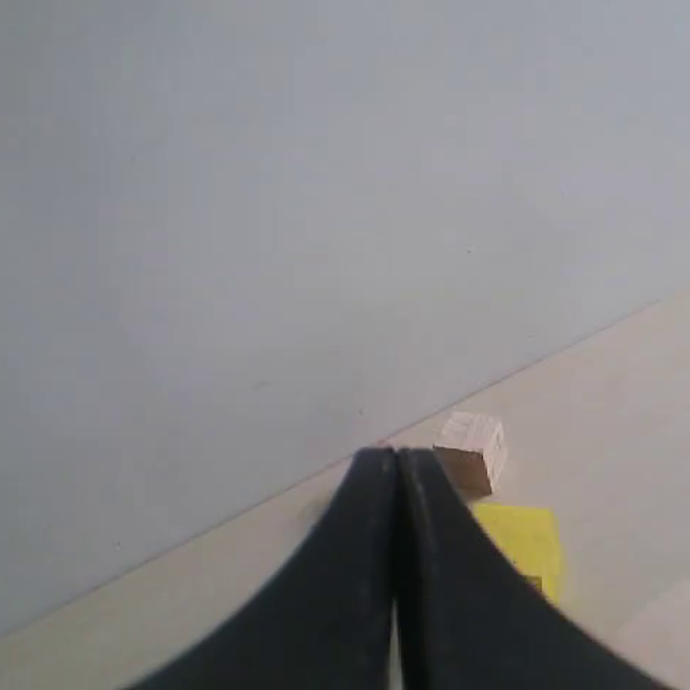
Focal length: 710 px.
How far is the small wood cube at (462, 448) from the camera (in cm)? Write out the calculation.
Physical span ≈ 6.5 cm
Endpoints: (439, 439), (503, 465)
Apparent span = √((503 - 439)² + (465 - 439)²) = 69 px
Depth = focal length · physical span / apparent span = 710 · 6.5 / 69 = 66.9 cm
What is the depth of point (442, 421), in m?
0.758
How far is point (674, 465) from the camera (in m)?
0.629
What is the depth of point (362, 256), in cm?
65.5
